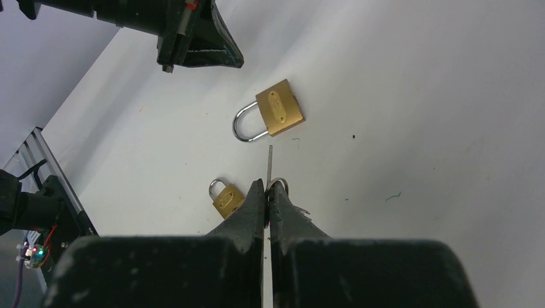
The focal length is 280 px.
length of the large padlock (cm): 10.5
